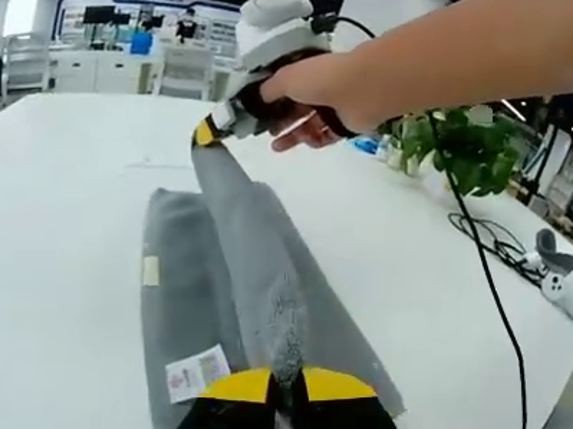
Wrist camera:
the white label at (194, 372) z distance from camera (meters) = 0.193
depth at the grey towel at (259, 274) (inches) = 5.9
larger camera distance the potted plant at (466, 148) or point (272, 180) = potted plant at (466, 148)
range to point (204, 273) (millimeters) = 284
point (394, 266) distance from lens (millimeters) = 402
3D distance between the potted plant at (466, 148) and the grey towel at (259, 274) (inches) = 28.3
